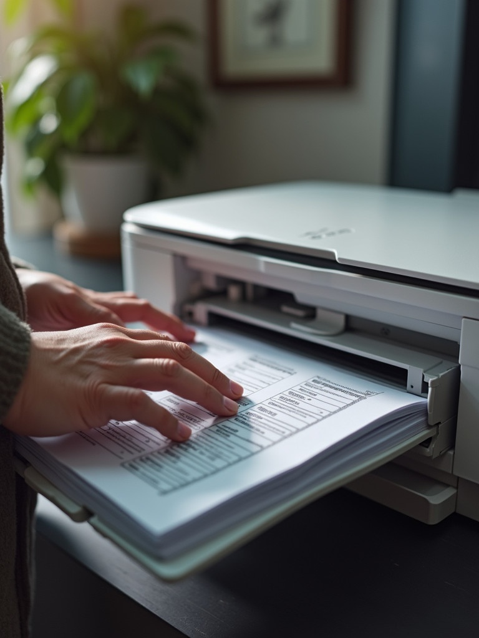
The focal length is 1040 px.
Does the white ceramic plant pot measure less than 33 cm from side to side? Yes.
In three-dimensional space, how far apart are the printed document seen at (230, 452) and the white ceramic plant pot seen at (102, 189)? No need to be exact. 110 cm.
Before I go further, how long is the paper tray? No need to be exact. 27 cm.
